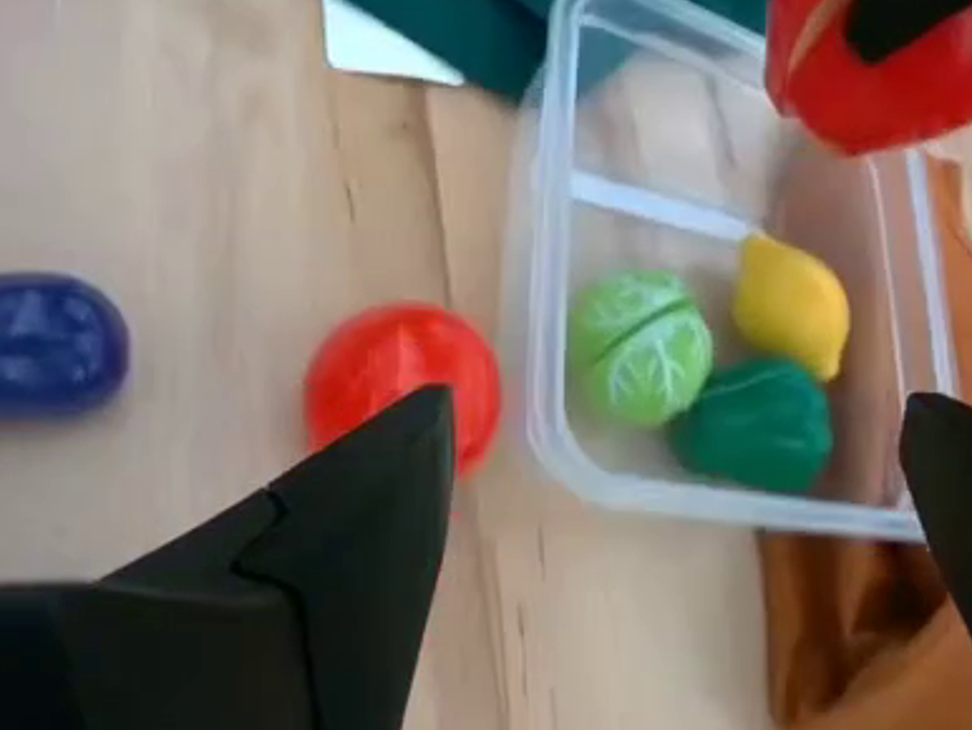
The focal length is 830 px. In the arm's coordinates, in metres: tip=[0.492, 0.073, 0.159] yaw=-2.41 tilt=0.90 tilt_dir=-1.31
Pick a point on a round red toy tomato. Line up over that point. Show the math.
Round red toy tomato: at (406, 346)
Where the gripper would land: (363, 545)
Gap right in the image ≈ -0.005 m (measured in the arm's xy plane; from this camera angle, the point appears right of the landing spot)
Gap up in the image ≈ 0.045 m
Image right, in the arm's axes = (cos(yaw), sin(yaw)) = (cos(-2.41), sin(-2.41)) = (-0.744, -0.668)
Image up, in the arm's axes = (-sin(yaw), cos(yaw)) = (0.668, -0.744)
Move = gap right · image right + gap up · image up = -0.005 · (-0.744, -0.668) + 0.045 · (0.668, -0.744) = (0.034, -0.030) m
Goal = tip + move = (0.492, 0.073) + (0.034, -0.030) = (0.526, 0.043) m
Length of the move = √(0.034² + (-0.030)²) = 0.045 m
Lined up already (within 0.02 m)? 0.045 ≥ 0.02, so no
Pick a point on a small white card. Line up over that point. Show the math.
Small white card: at (366, 49)
Where the gripper would land: (363, 545)
Gap right in the image ≈ -0.019 m
Gap up in the image ≈ 0.163 m
Image right, in the arm's axes = (cos(yaw), sin(yaw)) = (cos(-2.41), sin(-2.41)) = (-0.744, -0.668)
Image up, in the arm's axes = (-sin(yaw), cos(yaw)) = (0.668, -0.744)
Move = gap right · image right + gap up · image up = -0.019 · (-0.744, -0.668) + 0.163 · (0.668, -0.744) = (0.123, -0.109) m
Goal = tip + move = (0.492, 0.073) + (0.123, -0.109) = (0.615, -0.036) m
Length of the move = √(0.123² + (-0.109)²) = 0.164 m
Lined up already (within 0.02 m)? 0.164 ≥ 0.02, so no
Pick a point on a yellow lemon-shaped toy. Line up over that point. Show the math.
Yellow lemon-shaped toy: at (791, 308)
Where the gripper would land: (363, 545)
Gap right in the image ≈ 0.141 m
Gap up in the image ≈ 0.090 m
Image right, in the arm's axes = (cos(yaw), sin(yaw)) = (cos(-2.41), sin(-2.41)) = (-0.744, -0.668)
Image up, in the arm's axes = (-sin(yaw), cos(yaw)) = (0.668, -0.744)
Move = gap right · image right + gap up · image up = 0.141 · (-0.744, -0.668) + 0.090 · (0.668, -0.744) = (-0.045, -0.161) m
Goal = tip + move = (0.492, 0.073) + (-0.045, -0.161) = (0.447, -0.088) m
Length of the move = √((-0.045)² + (-0.161)²) = 0.167 m
Lined up already (within 0.02 m)? 0.167 ≥ 0.02, so no
